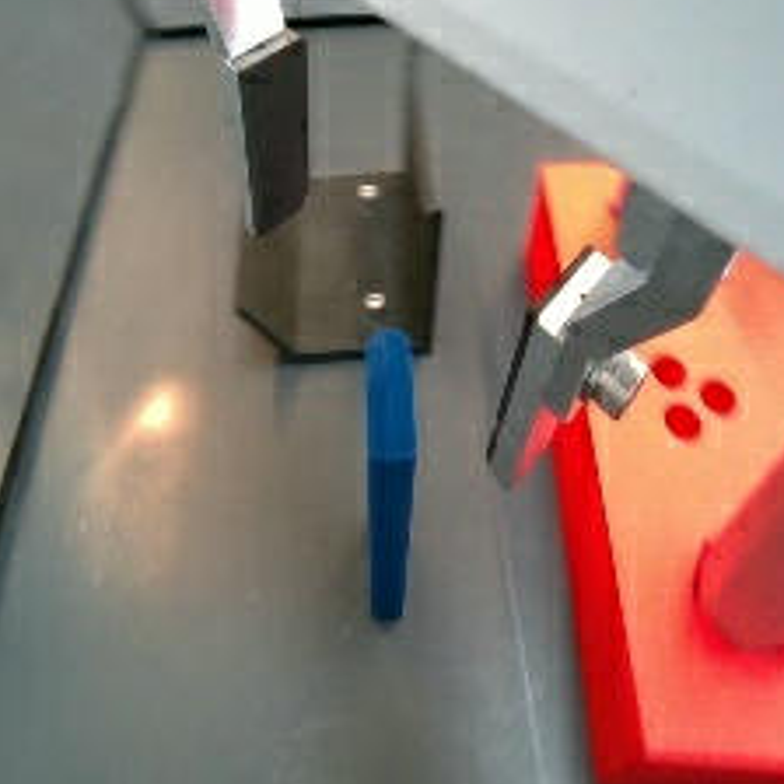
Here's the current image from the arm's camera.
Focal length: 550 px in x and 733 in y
Input: Is the blue block at pixel 390,358's width under 1.3 in?
Output: Yes
